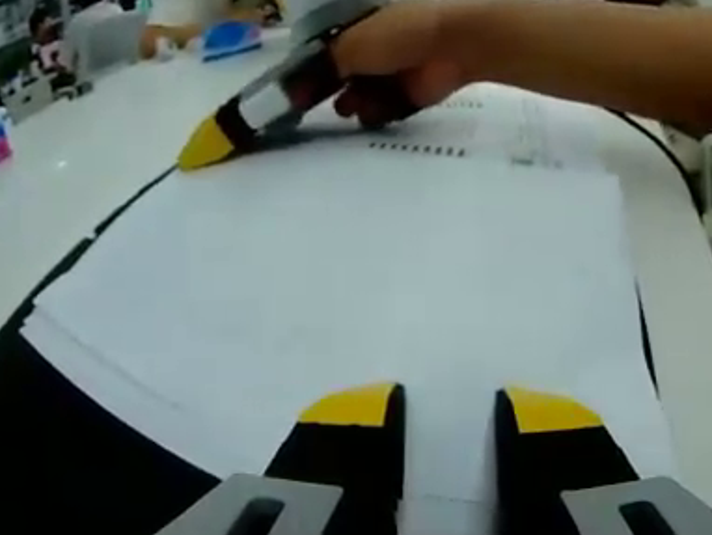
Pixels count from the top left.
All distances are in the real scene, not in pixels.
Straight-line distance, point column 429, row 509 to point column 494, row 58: 23.6 centimeters.
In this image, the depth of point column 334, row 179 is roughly 24.0 centimeters.
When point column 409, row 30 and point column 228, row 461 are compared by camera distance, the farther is point column 409, row 30.
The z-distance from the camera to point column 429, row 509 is 9.7 centimeters.
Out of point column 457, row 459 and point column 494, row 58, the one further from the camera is point column 494, row 58.
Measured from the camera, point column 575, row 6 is 17.6 centimeters away.
